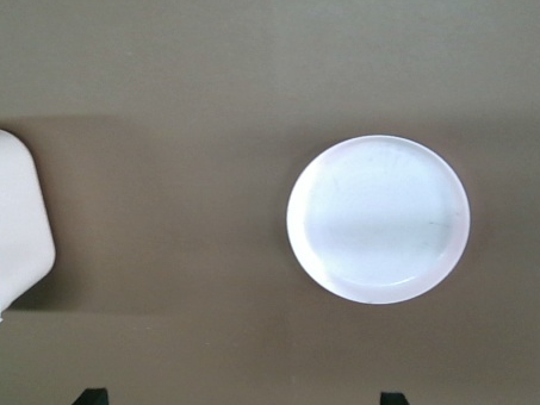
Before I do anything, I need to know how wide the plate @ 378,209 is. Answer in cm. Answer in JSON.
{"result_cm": 18.7}
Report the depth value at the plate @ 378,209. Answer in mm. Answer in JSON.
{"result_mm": 487}
